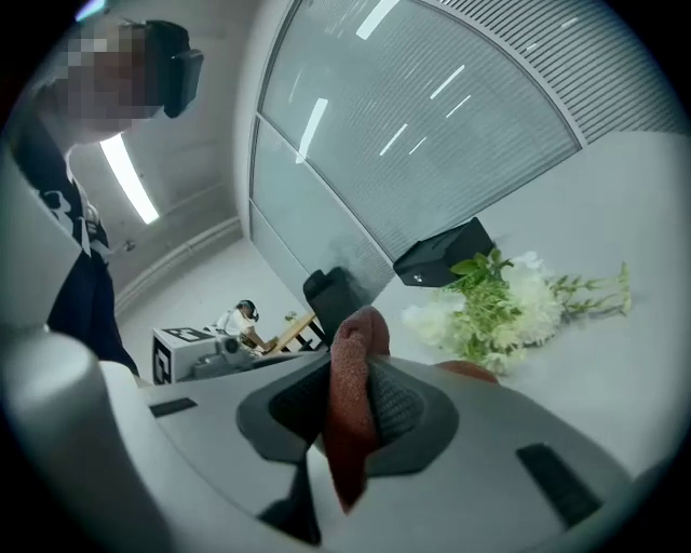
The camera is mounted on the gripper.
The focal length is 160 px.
How far off is the surface at <257, 136> from the surface at <475, 356>?
(A) 320.4 in
(B) 155.8 in
(C) 75.7 in
(D) 659.1 in
Answer: C
How much distance separates the camera from the surface at <280, 207>?
(A) 84.3 in
(B) 42.5 in
(C) 59.8 in
Answer: C
Give me the depth of the surface at <257, 136>.
(A) 30.1 in
(B) 43.9 in
Answer: B
Which is further off, the surface at <475, 356> or the surface at <388, 146>?
(A) the surface at <388, 146>
(B) the surface at <475, 356>
Answer: A
Does the surface at <375, 130> sit beyond the 55 in mark from the camera?
(A) Yes
(B) No
Answer: B
At what distance from the camera does the surface at <490, 201> appear?
(A) 55.4 in
(B) 39.3 in
(C) 19.8 in
(D) 27.9 in
Answer: C
How far is the surface at <422, 219> from where the picture was taken?
(A) 43.4 in
(B) 20.3 in
(C) 63.5 in
(D) 29.7 in
Answer: D
Estimate how far the surface at <490, 201> lies from the surface at <375, 130> in the physical scene.
(A) 11.3 in
(B) 105.2 in
(C) 50.1 in
(D) 23.8 in
Answer: D
